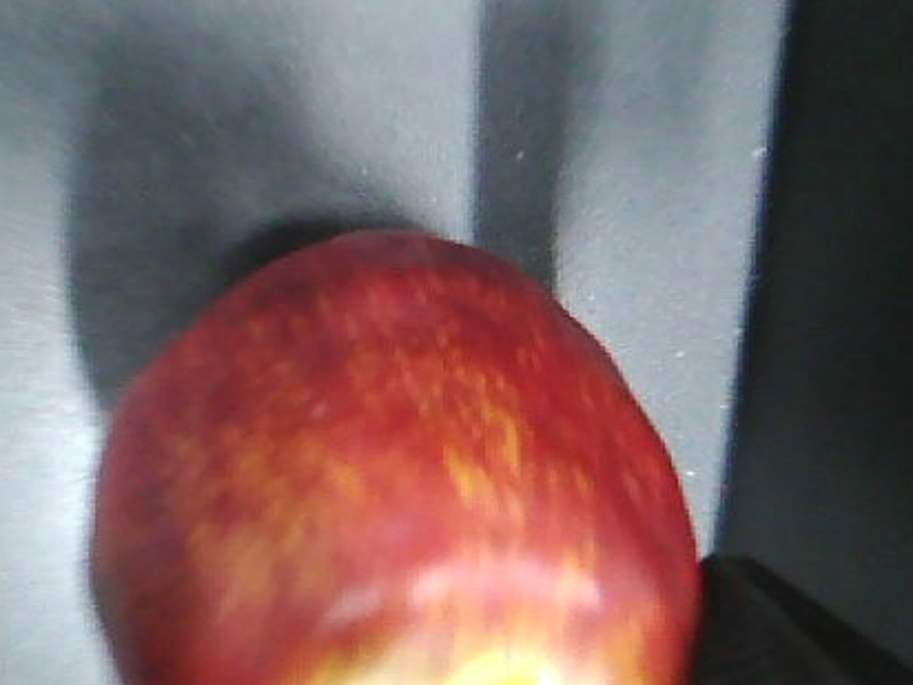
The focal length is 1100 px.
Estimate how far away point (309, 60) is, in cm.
14.3
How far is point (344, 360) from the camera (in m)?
0.11
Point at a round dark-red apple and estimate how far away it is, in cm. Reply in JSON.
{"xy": [395, 557], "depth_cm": 9.7}
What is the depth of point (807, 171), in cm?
15.8
